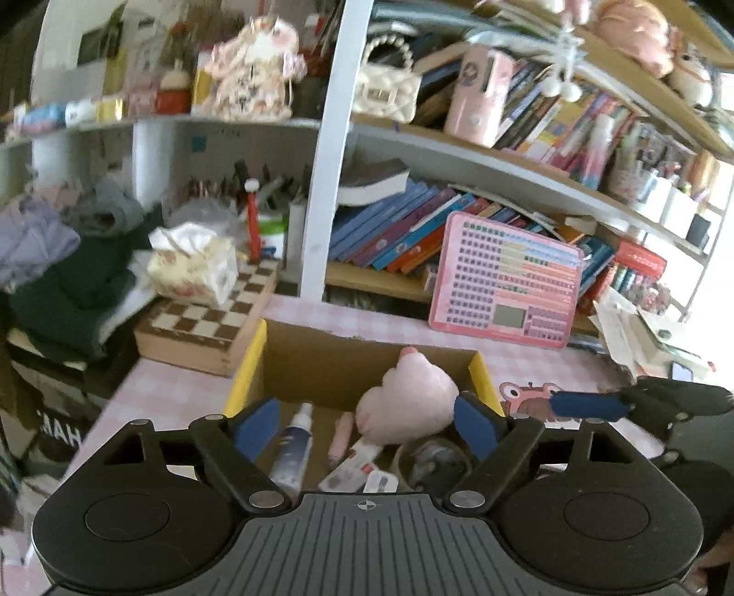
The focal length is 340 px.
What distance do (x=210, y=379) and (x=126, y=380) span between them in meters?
0.120

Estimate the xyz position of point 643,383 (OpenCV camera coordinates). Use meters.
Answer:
(0.174, 0.043, 0.162)

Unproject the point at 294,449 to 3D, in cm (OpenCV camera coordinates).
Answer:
(-7.4, 13.3, 32.0)

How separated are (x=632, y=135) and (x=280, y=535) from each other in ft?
2.694

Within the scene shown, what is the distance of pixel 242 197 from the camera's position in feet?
2.290

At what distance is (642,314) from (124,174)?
119.9 cm

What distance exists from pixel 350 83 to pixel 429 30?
0.178 m

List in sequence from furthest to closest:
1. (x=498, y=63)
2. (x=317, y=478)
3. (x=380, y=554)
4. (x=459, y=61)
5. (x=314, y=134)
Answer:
(x=314, y=134)
(x=459, y=61)
(x=498, y=63)
(x=317, y=478)
(x=380, y=554)

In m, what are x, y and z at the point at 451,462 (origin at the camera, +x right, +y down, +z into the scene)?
(0.084, 0.148, 0.318)

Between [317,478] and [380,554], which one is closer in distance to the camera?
[380,554]

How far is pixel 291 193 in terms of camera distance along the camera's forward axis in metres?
0.722

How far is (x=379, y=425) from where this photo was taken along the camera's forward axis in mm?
325

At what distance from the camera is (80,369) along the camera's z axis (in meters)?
0.339

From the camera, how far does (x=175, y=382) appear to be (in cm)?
38.6

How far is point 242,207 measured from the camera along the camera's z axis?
2.236 feet

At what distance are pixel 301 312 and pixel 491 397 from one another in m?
0.364

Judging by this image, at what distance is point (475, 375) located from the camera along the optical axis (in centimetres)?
35.3

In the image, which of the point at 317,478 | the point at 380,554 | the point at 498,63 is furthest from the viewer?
the point at 498,63

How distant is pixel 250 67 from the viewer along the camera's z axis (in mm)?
399

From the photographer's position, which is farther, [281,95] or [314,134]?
[314,134]

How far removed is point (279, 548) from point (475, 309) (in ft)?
1.985

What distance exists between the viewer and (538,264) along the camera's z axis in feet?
1.993

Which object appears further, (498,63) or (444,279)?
(444,279)
